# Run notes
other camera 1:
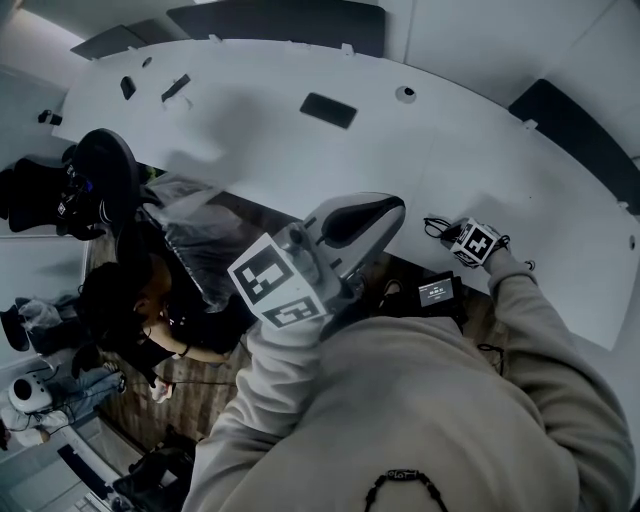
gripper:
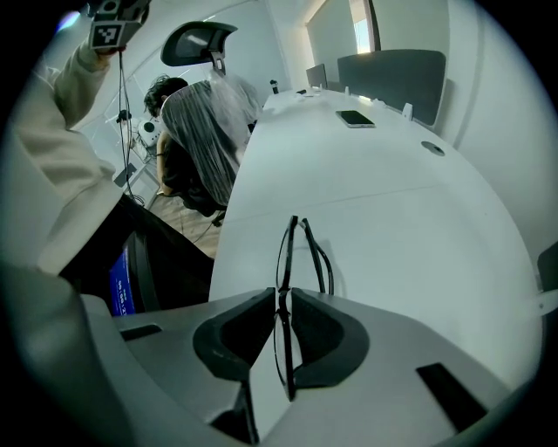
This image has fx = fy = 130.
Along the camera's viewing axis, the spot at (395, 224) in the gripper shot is 135 millimetres out.
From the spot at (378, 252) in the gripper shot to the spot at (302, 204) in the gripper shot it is 118 millimetres.
